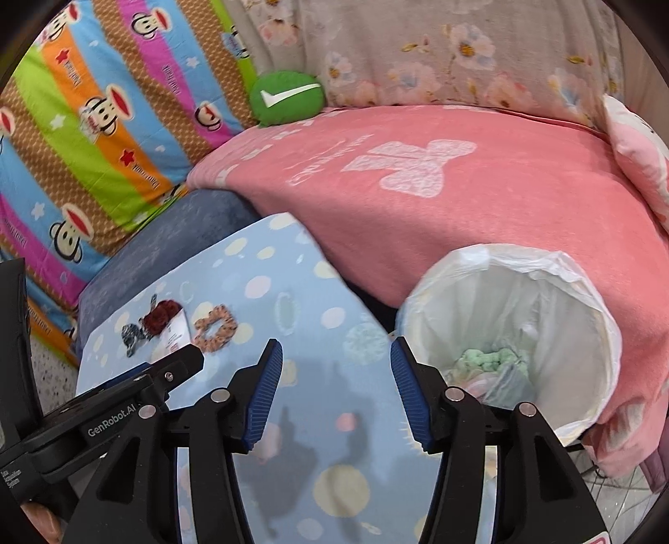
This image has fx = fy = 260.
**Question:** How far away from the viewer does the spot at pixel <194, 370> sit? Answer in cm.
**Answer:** The depth is 14.0 cm.

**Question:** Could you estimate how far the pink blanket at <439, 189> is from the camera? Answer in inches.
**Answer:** Depth: 14.6 in.

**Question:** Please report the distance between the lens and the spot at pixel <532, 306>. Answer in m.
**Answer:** It's 0.286 m away.

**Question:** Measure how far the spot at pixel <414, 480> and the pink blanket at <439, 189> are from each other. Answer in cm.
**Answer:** Straight line: 38.9 cm.

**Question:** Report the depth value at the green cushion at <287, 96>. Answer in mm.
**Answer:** The green cushion at <287, 96> sits about 959 mm away.

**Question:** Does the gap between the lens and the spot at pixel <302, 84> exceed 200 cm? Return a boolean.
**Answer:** false

